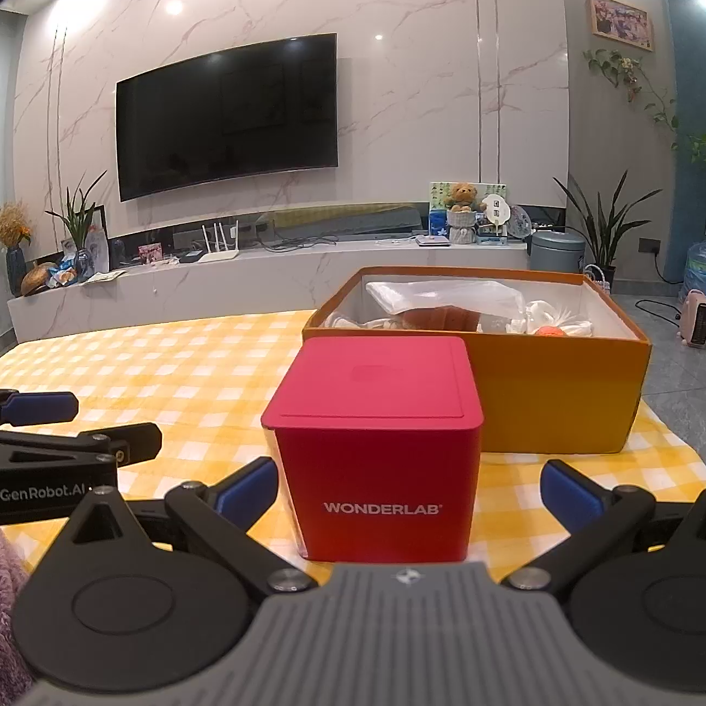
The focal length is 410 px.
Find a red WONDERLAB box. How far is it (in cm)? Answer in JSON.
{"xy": [373, 424], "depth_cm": 20.2}
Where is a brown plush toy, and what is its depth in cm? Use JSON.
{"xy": [464, 192], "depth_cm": 181.0}
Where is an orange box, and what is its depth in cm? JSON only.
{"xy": [551, 394], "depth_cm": 32.4}
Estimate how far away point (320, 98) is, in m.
1.55
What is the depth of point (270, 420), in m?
0.20
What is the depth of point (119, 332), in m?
0.65
